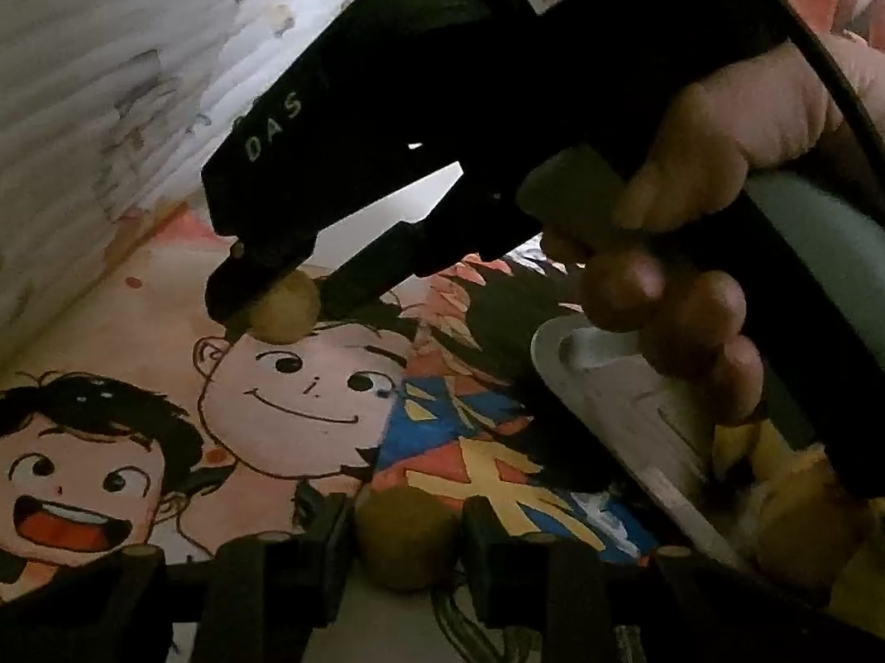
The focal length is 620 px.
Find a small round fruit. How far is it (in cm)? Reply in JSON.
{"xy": [286, 312], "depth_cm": 22.6}
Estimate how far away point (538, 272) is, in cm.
33.0
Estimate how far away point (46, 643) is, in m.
0.062
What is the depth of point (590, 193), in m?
0.130
